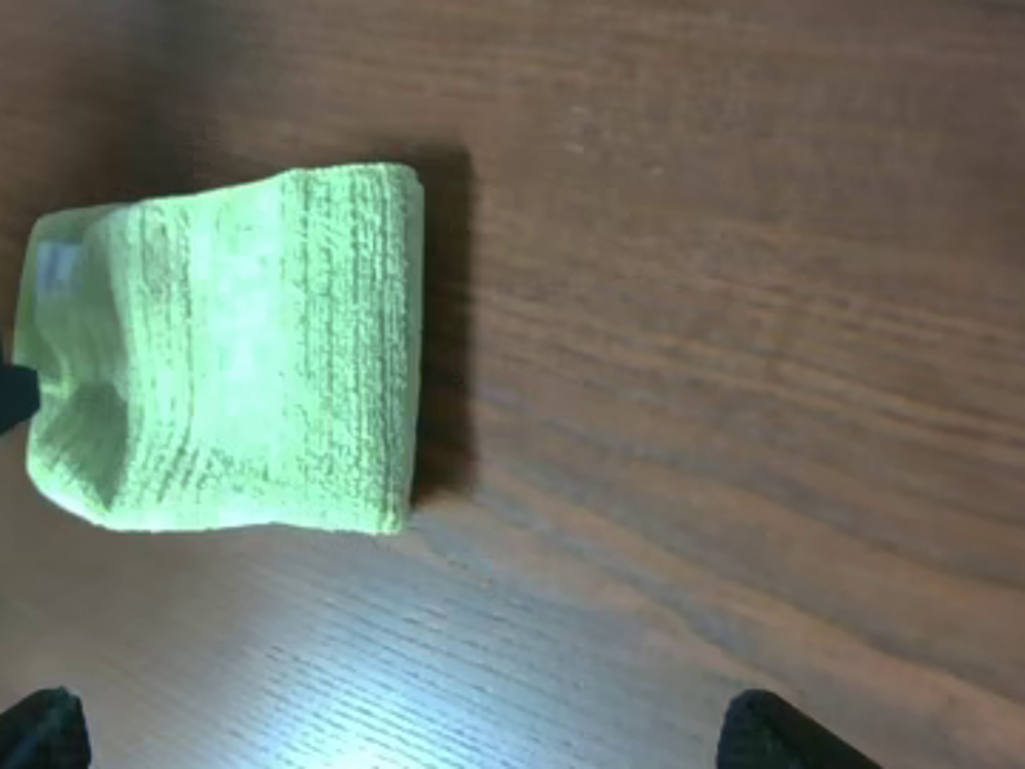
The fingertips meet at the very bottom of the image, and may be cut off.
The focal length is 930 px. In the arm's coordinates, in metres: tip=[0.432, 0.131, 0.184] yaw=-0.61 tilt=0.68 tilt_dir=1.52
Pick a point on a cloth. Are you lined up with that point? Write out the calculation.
Cloth: pixel (220, 303)
Going straight down, the gripper lands at: (656, 624)
Offset right in the picture ≈ -0.129 m
Offset up in the picture ≈ 0.101 m
Picture right, in the arm's axes = (cos(yaw), sin(yaw)) = (cos(-0.61), sin(-0.61)) = (0.820, -0.573)
Picture up, in the arm's axes = (-sin(yaw), cos(yaw)) = (0.573, 0.820)
Move = offset right · picture right + offset up · picture up = -0.129 · (0.820, -0.573) + 0.101 · (0.573, 0.820) = (-0.048, 0.157) m
New position = tip + move = (0.432, 0.131) + (-0.048, 0.157) = (0.384, 0.288) m
Distance to move = √((-0.048)² + 0.157²) = 0.164 m
Lined up (within 0.02 m)? 0.164 ≥ 0.02, so no
